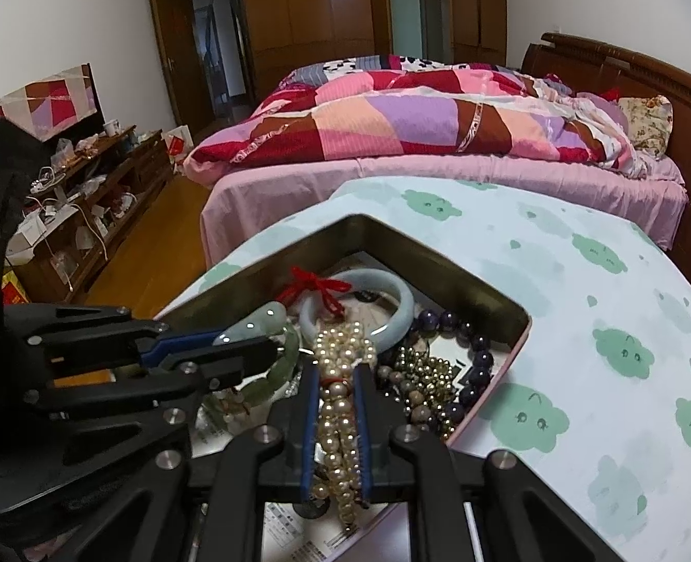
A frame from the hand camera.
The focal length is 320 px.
- est. distance the point at [298, 35] to the point at [435, 119] (mm): 2527
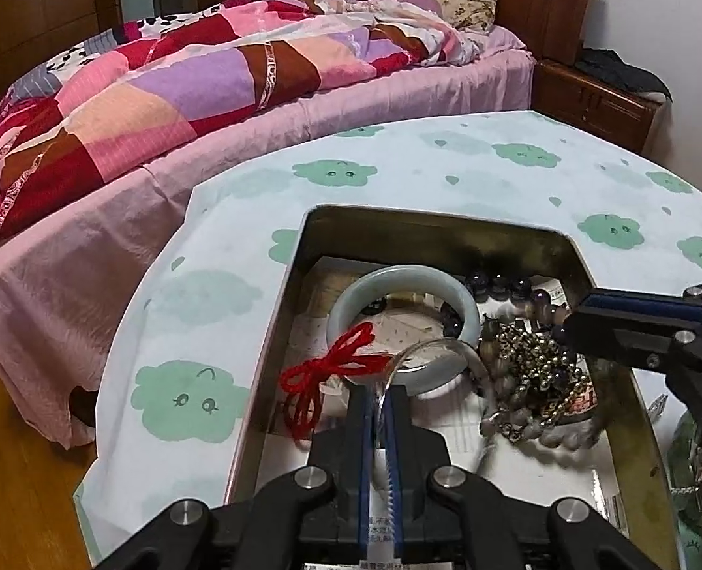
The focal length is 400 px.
- est. distance the point at [463, 250] to the point at [338, 224] (mm): 71
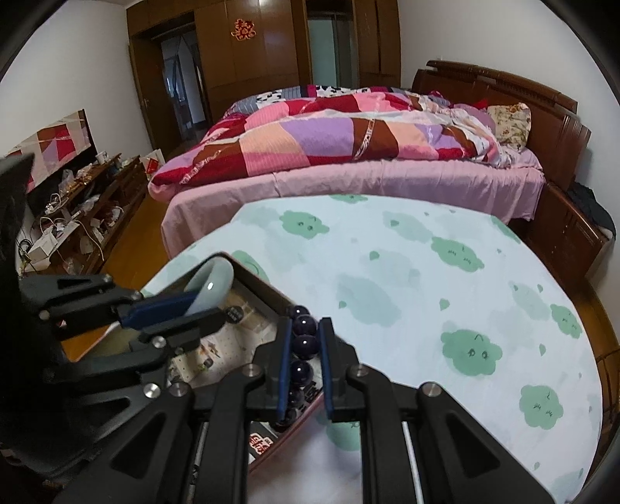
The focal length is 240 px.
- est. distance the point at [357, 64] to the point at [443, 285] (mm): 3220
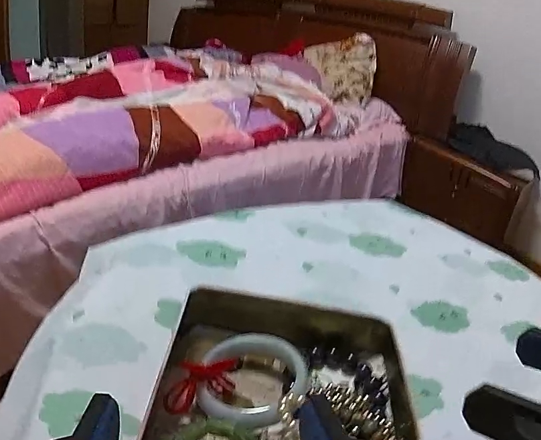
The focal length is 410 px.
- est. distance the point at [70, 222] to the point at [254, 376] (mm): 619
